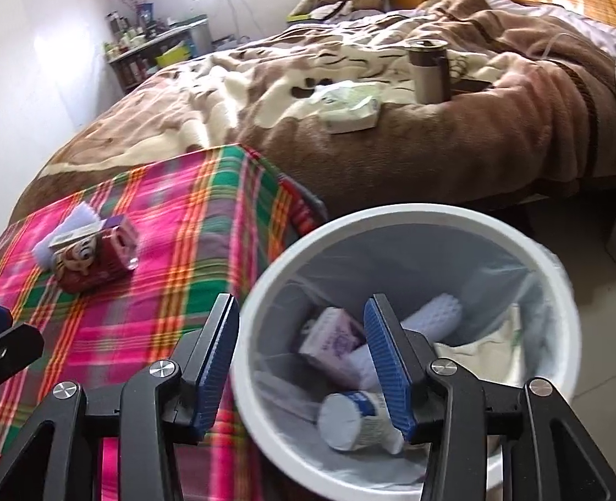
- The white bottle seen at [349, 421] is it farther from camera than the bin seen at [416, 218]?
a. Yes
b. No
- b.
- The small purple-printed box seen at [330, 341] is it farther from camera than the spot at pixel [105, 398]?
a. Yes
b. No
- a.
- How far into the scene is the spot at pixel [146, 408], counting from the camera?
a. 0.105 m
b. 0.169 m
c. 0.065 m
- c.
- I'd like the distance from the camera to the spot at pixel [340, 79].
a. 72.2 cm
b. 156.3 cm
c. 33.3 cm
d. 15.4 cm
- a.
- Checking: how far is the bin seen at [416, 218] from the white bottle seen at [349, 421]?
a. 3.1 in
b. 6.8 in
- b.
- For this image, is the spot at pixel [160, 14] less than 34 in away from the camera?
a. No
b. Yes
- a.
